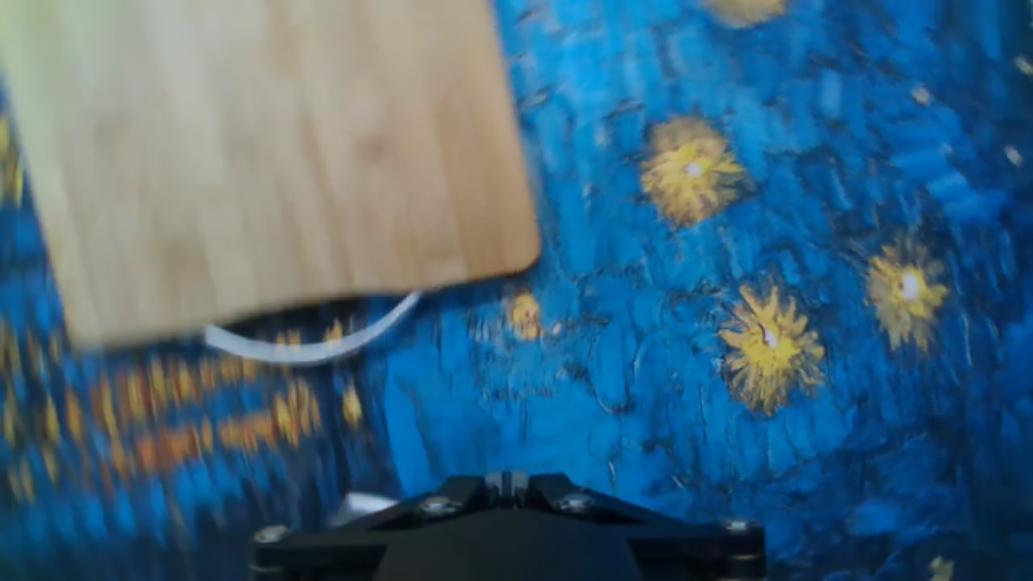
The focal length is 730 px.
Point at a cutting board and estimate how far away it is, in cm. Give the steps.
Position in the image: (275, 158)
Endpoints: (30, 179), (508, 89)
Size in the image = √((508 − 30)² + (179 − 89)²) = 486 px
True size ≈ 23.5 cm
Depth = focal length × true size ÷ size in the image = 730 × 23.5 ÷ 486 = 35.3 cm
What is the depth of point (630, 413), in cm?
36.4
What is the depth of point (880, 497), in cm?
36.2
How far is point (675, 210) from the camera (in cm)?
35.6
